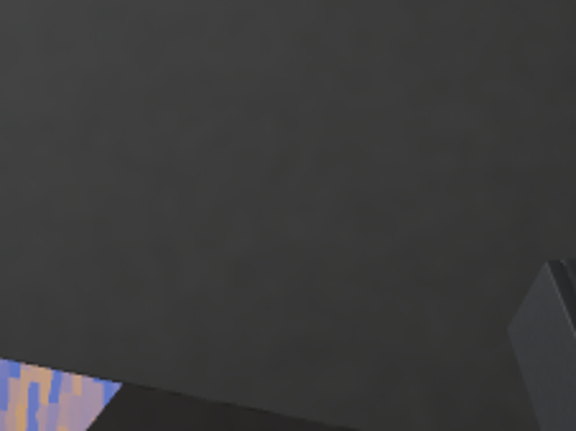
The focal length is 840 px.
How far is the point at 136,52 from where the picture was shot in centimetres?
27.1

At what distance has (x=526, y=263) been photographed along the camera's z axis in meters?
0.270

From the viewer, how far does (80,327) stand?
11.51 inches

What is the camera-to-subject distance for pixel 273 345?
11.21 inches

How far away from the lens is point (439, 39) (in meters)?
0.259

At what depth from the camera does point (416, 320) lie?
0.910 feet

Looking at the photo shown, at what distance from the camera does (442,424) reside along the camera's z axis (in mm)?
283

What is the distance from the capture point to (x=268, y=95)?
0.881ft
